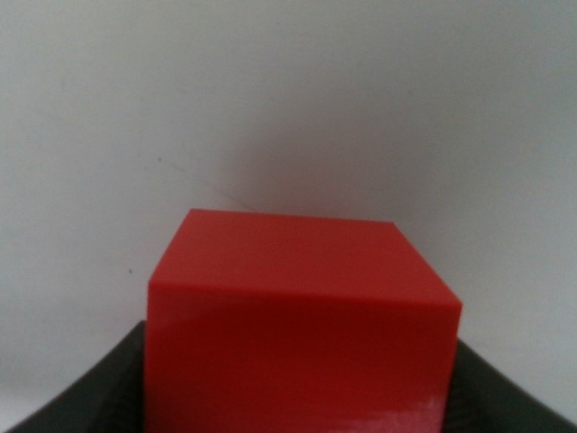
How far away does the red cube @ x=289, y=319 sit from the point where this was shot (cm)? 9.0 cm
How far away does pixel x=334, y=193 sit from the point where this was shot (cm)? 14.5 cm
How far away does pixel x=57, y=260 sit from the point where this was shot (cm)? 15.1 cm
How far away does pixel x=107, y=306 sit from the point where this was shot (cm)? 15.4 cm
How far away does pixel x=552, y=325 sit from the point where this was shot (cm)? 15.4 cm
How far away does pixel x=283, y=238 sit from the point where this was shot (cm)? 12.1 cm
